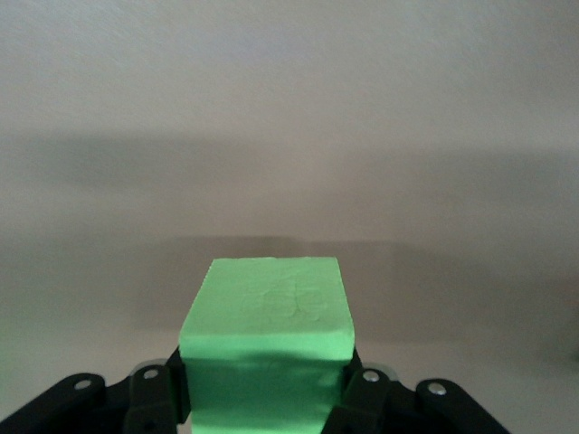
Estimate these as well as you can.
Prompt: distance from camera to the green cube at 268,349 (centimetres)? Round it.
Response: I'd estimate 12cm.

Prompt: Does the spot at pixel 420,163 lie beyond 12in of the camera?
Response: Nope

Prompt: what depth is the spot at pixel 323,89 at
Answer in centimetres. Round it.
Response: I'd estimate 19cm.

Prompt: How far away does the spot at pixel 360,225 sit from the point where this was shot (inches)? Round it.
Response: Around 8in.

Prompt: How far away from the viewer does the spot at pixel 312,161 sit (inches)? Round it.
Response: About 8in.

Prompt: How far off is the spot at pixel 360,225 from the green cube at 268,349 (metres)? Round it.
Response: Roughly 0.12m in a straight line.

